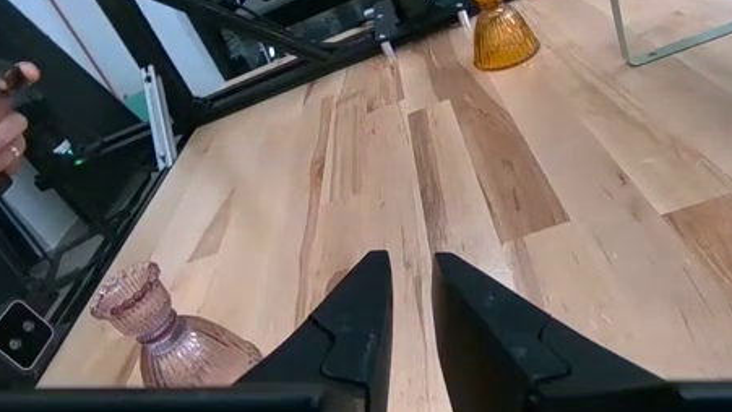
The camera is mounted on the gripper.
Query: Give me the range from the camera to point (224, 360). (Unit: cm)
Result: about 30.7 centimeters
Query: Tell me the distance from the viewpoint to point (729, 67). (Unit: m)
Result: about 0.376 meters
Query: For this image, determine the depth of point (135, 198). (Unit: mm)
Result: about 627 millimeters
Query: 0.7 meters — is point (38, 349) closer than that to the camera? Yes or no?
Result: yes
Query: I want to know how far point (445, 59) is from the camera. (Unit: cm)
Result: about 60.7 centimeters
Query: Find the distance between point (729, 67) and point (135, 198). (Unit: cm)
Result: about 60.2 centimeters
